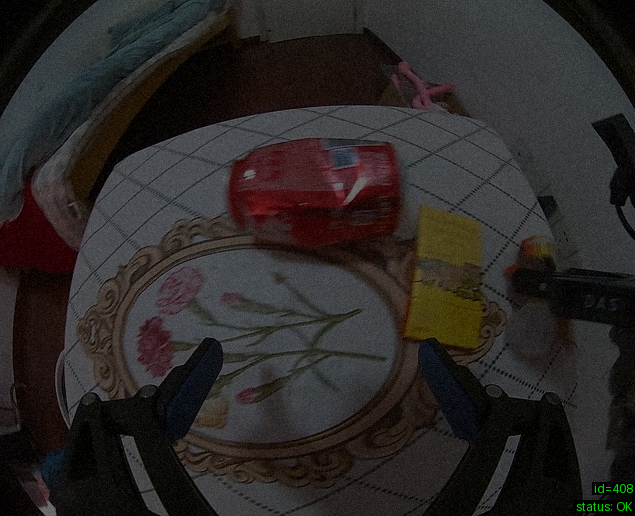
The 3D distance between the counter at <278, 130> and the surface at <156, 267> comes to 185 mm.
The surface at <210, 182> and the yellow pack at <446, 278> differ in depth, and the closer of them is the yellow pack at <446, 278>.
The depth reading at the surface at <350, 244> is 177 mm.
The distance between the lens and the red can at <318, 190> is 131 mm.
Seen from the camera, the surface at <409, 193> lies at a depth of 191 mm.
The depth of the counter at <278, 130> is 229 mm.
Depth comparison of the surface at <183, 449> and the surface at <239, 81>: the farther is the surface at <239, 81>.
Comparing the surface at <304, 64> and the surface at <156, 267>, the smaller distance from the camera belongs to the surface at <156, 267>.
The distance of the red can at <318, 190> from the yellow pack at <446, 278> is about 103 mm.
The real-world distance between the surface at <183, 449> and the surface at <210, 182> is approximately 235 mm.
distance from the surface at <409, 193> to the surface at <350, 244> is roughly 74 mm
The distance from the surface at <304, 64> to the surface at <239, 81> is 414 mm.
